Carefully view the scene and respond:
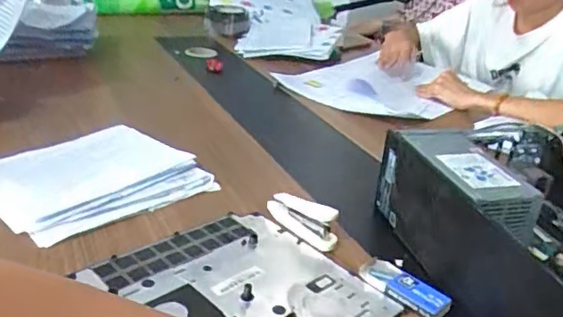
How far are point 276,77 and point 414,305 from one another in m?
0.65

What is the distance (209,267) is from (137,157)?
245mm

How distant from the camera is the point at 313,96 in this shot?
1.06 meters

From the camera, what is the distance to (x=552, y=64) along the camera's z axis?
1.08 meters

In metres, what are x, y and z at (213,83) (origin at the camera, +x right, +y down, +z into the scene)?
(-0.153, -0.169, 1.196)

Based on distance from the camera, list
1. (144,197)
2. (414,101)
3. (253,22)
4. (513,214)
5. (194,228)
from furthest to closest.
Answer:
(253,22) > (414,101) > (144,197) > (194,228) > (513,214)

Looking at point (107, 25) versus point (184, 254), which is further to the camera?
point (107, 25)

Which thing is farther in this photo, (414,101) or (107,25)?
(107,25)

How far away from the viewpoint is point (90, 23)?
44.15 inches

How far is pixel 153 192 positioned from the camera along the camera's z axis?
24.51 inches

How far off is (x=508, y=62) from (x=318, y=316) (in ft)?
3.04

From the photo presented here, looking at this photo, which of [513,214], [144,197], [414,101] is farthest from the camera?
[414,101]

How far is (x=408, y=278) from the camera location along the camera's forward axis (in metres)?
0.49

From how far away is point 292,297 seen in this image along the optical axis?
1.531ft

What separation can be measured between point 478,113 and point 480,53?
274 mm

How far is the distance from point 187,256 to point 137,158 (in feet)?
0.70

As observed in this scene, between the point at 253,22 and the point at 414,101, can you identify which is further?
the point at 253,22

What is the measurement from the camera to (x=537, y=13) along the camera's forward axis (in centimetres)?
109.2

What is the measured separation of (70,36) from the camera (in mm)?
1142

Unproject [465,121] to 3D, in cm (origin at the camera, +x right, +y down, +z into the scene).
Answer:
(33.1, -6.6, 95.8)

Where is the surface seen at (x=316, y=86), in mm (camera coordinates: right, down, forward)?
(70, -144, 1066)

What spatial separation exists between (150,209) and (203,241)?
101mm

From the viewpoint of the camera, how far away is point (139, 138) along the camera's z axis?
0.72m
